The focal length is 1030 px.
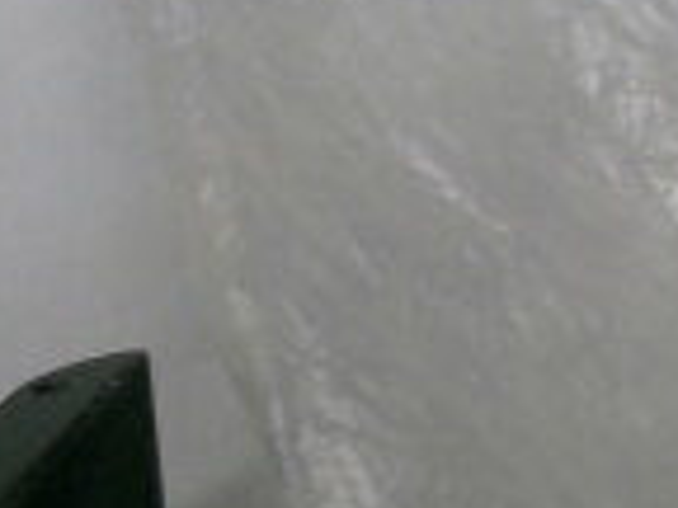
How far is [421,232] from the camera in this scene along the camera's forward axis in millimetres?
129

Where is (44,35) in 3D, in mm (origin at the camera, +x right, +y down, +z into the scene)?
(-42, -32, 158)

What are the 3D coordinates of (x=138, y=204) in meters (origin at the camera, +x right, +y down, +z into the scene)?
(-0.025, -0.006, 0.137)

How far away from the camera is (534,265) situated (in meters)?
0.12

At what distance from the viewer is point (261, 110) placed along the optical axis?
0.470 feet

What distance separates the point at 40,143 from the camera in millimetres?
146

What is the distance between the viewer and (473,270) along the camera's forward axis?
0.410ft

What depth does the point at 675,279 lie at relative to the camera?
0.12 m

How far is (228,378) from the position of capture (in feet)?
0.39

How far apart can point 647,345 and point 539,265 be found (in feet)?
0.05

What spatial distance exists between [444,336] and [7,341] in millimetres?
53

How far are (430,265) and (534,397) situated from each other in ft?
0.07

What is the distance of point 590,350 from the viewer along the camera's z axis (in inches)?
4.64

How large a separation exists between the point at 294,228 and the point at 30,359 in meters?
0.04

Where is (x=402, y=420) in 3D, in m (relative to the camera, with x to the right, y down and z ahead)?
(0.007, 0.019, 0.115)

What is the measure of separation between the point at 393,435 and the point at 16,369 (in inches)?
1.79

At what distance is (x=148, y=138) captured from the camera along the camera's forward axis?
14.4 centimetres
